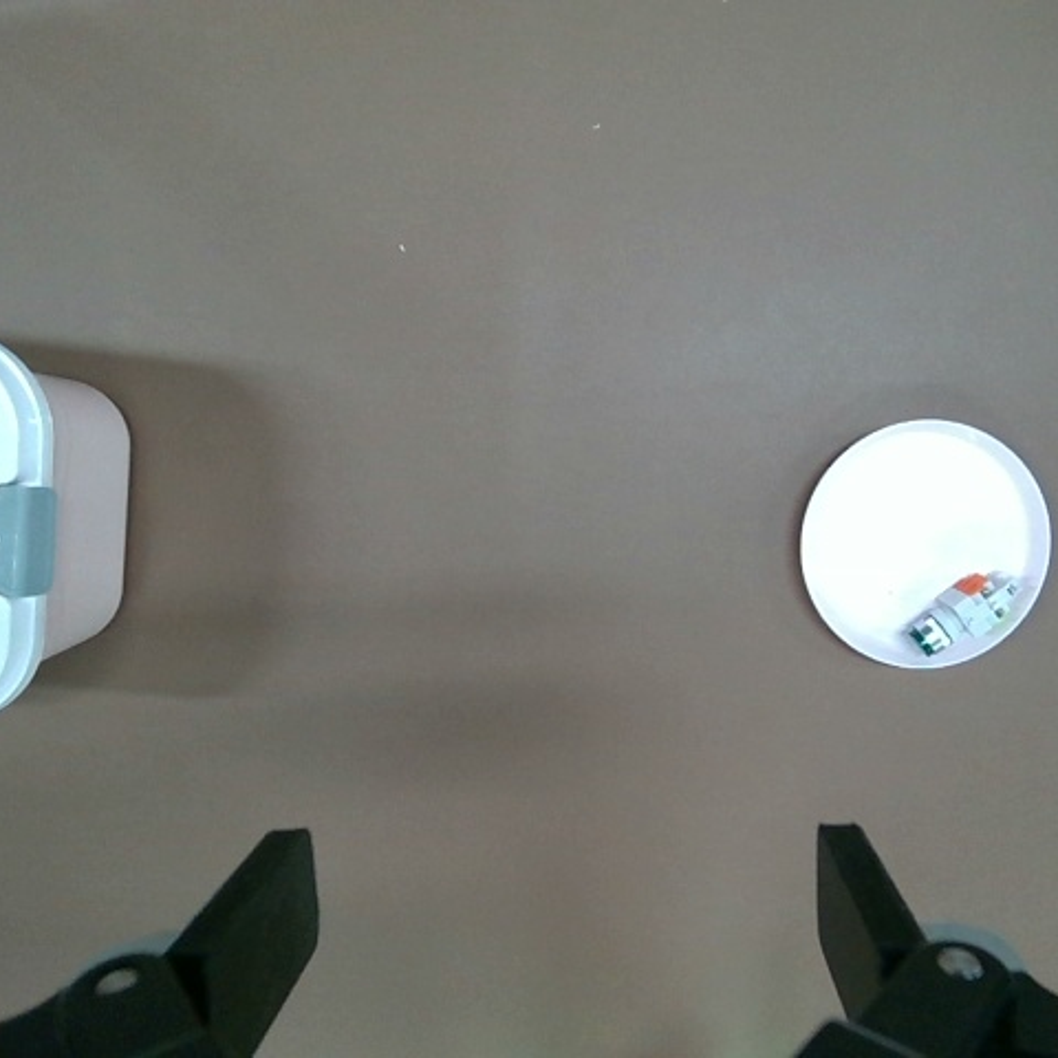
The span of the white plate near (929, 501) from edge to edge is 18.6 cm.
